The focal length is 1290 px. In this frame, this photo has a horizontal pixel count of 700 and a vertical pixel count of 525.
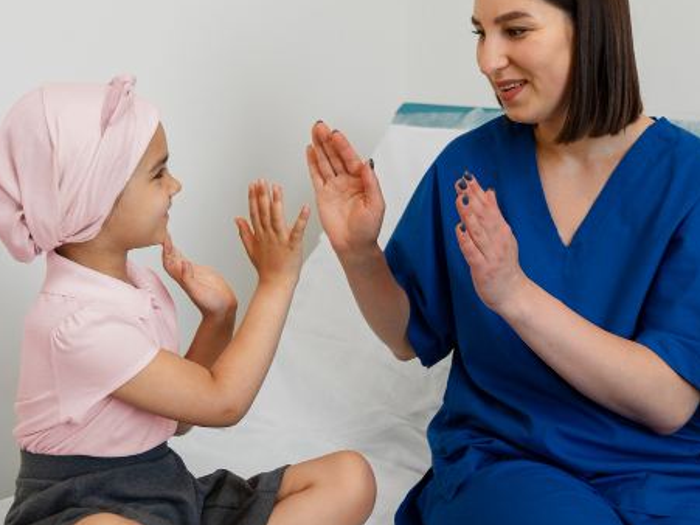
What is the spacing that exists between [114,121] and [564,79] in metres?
0.54

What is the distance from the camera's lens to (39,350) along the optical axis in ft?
4.52

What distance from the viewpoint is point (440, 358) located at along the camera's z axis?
66.2 inches

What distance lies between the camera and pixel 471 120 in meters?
2.30

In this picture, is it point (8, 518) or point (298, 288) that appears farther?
point (298, 288)

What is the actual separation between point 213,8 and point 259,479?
1043 mm

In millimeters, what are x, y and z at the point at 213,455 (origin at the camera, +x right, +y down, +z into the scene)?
(-193, 273, 1823)

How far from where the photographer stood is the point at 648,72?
2384mm

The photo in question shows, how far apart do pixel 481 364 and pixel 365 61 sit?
1.19 m

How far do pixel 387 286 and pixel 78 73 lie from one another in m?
0.69

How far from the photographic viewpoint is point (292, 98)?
97.0 inches

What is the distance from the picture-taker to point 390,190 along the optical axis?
2216 millimetres

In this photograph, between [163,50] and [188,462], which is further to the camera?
[163,50]

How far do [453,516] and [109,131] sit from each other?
584 millimetres

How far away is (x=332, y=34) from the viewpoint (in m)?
2.55

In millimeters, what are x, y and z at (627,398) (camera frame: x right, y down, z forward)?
(308, 150, 1427)

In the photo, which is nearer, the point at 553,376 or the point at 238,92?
the point at 553,376

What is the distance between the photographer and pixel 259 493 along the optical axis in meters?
1.47

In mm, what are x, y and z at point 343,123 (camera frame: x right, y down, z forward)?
(-12, -283, 2610)

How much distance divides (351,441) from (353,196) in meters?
0.45

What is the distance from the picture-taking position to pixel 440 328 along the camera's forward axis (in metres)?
1.65

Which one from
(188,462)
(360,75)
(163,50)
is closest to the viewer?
(188,462)

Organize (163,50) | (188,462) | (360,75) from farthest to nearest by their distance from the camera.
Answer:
(360,75) → (163,50) → (188,462)
